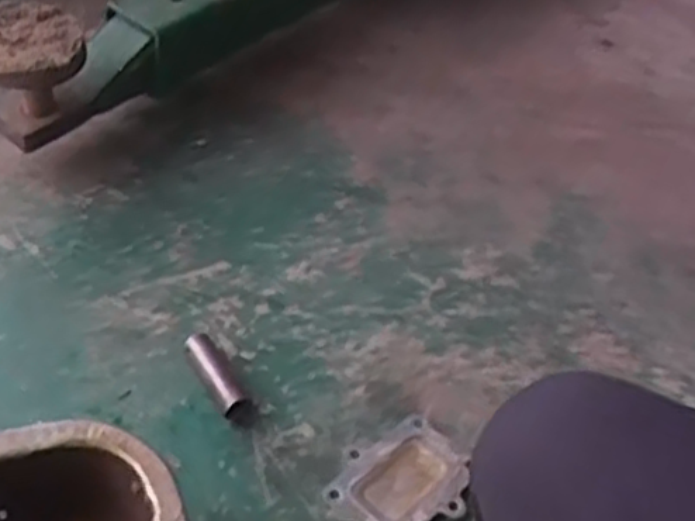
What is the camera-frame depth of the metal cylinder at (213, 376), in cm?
84.8
